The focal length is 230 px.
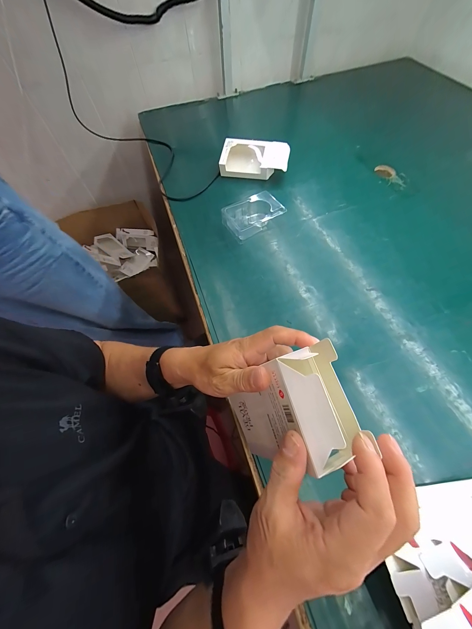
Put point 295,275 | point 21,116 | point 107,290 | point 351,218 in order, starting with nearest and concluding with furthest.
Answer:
point 295,275 < point 351,218 < point 107,290 < point 21,116

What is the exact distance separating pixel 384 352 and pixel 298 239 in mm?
305

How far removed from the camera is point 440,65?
3.575 ft

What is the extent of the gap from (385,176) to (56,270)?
0.890 m

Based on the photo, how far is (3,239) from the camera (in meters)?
0.431

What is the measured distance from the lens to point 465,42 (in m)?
1.010

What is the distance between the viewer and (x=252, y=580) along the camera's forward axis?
17.3 centimetres

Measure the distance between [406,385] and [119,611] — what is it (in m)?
0.448

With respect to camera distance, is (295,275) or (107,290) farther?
(107,290)

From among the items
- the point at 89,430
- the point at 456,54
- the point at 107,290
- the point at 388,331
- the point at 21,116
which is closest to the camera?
the point at 89,430

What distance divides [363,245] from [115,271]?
1.122m

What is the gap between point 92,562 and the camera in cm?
19.2

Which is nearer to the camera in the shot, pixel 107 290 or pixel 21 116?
pixel 107 290

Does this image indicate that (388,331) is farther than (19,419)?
Yes

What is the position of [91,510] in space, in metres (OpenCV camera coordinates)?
(-0.128, 0.174, 0.207)

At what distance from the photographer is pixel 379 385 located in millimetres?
389

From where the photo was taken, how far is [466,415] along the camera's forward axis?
0.362m

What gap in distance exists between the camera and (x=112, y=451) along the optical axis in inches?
10.25

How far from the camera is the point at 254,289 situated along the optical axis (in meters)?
0.496

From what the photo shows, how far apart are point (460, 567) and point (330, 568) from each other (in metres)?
0.222

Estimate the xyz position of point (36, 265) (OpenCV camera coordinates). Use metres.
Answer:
(-0.419, -0.104, 0.492)

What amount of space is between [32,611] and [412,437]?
0.442 m

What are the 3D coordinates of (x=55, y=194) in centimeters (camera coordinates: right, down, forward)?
(-87.8, -58.3, 113.7)
